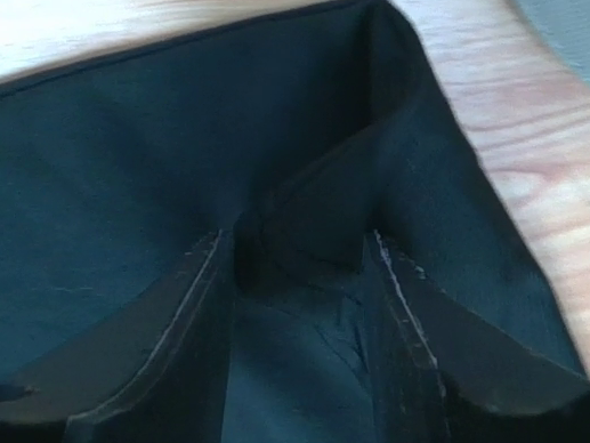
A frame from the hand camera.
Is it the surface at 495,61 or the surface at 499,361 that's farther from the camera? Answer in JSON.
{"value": "surface at 495,61"}
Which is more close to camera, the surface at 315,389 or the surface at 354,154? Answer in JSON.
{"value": "surface at 354,154"}
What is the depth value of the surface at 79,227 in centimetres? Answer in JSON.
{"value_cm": 16}
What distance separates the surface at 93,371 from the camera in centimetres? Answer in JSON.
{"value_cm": 8}
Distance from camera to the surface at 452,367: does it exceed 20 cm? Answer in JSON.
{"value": false}
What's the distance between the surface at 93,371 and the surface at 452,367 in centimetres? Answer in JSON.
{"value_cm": 4}
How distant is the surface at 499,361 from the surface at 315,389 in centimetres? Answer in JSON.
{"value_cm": 11}
